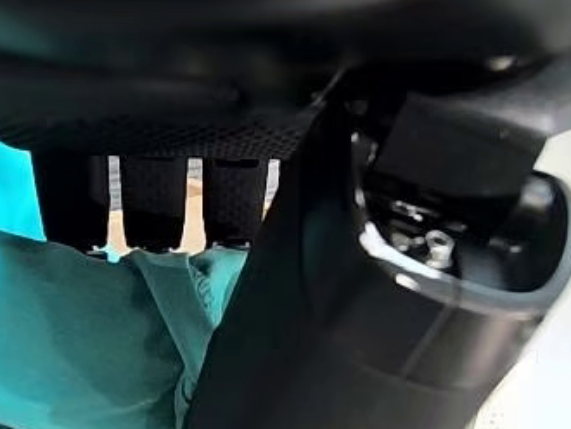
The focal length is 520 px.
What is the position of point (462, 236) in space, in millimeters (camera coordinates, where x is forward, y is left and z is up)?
(65, -20, -3)

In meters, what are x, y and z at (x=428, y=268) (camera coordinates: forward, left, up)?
(0.056, -0.014, -0.006)

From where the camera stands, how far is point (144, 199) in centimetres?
10.9

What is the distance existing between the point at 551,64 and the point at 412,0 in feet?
0.064

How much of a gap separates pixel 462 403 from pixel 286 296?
2.4 cm

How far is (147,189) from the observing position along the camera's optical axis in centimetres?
10.8

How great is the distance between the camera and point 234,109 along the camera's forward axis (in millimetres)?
63

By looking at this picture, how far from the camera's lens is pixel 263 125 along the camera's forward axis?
7.2 cm

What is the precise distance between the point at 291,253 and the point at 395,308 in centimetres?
1.3

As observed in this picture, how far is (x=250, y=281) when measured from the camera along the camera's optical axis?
68 millimetres

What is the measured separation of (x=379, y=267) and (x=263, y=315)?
17mm

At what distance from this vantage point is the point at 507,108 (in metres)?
0.059

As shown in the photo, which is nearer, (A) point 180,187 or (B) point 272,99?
(B) point 272,99

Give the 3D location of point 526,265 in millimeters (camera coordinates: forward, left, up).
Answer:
(63, -27, -6)

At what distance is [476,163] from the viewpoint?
61mm

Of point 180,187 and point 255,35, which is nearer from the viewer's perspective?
point 255,35

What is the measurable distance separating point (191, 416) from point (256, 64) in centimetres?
5.4

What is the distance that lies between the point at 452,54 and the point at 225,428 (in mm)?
54

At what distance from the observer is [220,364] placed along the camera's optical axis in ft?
0.237

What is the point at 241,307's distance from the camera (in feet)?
0.226
